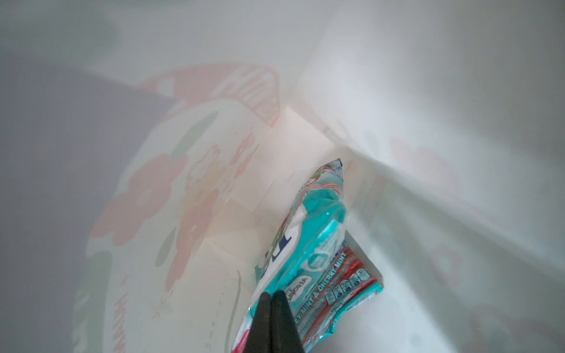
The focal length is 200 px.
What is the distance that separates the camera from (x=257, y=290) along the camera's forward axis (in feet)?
0.332
